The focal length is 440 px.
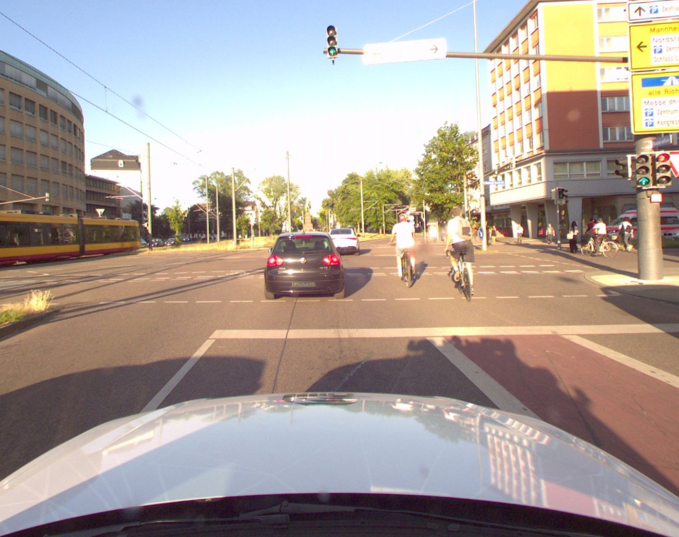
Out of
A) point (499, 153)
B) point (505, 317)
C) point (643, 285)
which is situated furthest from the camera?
point (499, 153)

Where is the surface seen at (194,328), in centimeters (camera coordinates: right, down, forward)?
(-229, 91, 686)

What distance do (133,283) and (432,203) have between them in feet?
176

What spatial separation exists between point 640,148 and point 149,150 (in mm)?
47130

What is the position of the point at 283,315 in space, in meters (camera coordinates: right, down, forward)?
(-1.02, 0.80, 7.84)

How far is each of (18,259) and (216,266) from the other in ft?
55.8

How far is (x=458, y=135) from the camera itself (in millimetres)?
51831

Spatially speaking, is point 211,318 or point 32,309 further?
point 32,309

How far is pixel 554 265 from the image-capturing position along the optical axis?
16.1 metres

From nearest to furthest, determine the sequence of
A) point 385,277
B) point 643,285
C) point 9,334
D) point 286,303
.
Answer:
point 9,334 < point 286,303 < point 643,285 < point 385,277

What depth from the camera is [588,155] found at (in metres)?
41.2

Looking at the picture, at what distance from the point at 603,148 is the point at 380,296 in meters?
41.0

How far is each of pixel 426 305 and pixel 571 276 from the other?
21.4ft

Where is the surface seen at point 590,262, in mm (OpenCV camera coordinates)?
(9013, -262, 16594)

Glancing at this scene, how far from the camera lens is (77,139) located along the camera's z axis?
72287 millimetres

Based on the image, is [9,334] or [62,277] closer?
[9,334]

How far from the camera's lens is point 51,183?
61.2 m

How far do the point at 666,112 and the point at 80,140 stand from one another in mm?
86528

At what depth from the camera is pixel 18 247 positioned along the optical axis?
26.1 metres

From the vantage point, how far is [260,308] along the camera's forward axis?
8543 mm

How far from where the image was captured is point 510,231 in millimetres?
62934

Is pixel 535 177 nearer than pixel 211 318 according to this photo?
No

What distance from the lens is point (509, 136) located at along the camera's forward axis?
4933 centimetres
